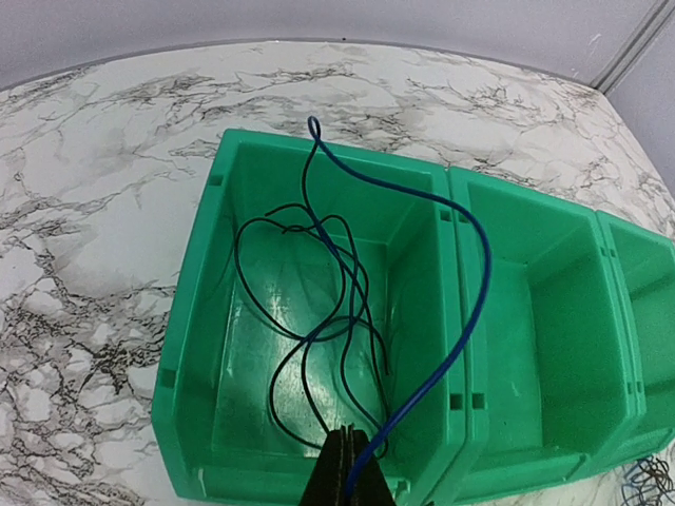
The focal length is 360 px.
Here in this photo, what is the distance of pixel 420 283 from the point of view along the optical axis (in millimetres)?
178

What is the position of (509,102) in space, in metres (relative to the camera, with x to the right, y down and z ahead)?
(0.206, -0.195, 0.380)

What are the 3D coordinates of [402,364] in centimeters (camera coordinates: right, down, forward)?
(3.2, 5.7, 18.7)

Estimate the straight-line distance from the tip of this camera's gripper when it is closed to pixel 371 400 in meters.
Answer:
0.112

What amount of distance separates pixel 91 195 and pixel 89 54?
0.220 meters

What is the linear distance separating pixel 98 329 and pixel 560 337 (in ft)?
0.999

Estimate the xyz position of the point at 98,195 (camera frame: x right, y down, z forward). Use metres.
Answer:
(-0.184, -0.048, 0.221)

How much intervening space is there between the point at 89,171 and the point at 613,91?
84.0 cm

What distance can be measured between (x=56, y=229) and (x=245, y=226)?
151 mm

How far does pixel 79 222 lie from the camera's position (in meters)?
0.208

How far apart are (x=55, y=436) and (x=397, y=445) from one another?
0.204m

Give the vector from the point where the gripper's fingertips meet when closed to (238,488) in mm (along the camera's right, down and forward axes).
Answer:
(-48, 48, 38)

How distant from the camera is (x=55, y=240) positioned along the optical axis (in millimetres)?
199

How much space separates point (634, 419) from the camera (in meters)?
0.143

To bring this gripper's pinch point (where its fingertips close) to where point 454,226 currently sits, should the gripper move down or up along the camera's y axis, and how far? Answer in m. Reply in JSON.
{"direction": "up", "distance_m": 0.070}

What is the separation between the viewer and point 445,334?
0.143 m

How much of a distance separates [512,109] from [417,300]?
1.079ft

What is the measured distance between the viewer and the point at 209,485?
12.9 centimetres

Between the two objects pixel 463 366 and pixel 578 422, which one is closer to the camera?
pixel 463 366

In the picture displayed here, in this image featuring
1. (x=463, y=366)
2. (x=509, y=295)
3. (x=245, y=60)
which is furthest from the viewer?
(x=245, y=60)

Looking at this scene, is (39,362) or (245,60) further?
(245,60)

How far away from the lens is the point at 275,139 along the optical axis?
169 millimetres

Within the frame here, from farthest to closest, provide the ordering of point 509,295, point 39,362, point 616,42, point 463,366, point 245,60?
point 616,42, point 245,60, point 509,295, point 39,362, point 463,366

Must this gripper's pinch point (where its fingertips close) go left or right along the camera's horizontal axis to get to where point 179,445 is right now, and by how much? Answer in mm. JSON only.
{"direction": "left", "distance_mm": 64}

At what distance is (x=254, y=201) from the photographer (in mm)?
203

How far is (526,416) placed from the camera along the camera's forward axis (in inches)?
8.29

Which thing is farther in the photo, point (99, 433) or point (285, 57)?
point (285, 57)
